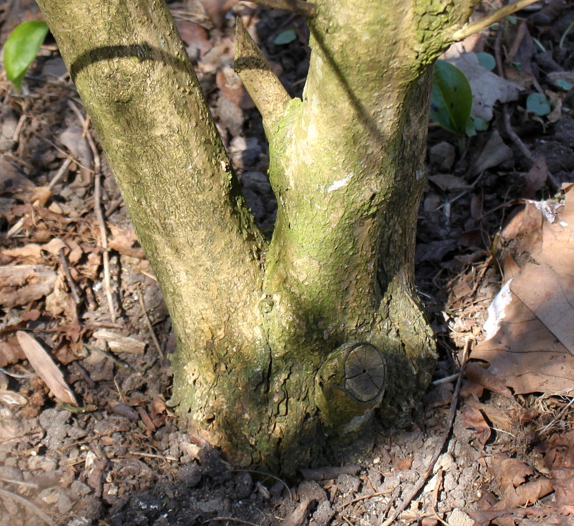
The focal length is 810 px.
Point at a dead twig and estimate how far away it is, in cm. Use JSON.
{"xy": [99, 209], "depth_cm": 48.0}
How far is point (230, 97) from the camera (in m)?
0.544
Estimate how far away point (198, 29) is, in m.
0.584
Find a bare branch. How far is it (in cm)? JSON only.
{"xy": [259, 77], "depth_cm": 35.8}
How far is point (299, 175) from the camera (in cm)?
34.0
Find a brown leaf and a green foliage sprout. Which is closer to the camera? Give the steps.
Brown leaf: pixel (45, 368), depth ≈ 42.0 cm
Green foliage sprout: pixel (452, 100), depth ≈ 49.5 cm
Depths: 42.0 < 49.5
Closer: brown leaf
